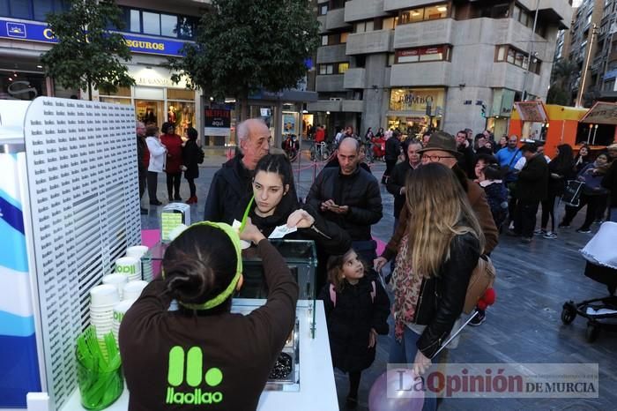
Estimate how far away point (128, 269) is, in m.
1.97
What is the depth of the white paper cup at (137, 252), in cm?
218.0
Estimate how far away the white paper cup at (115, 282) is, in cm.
185.2
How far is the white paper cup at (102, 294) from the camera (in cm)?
171.4
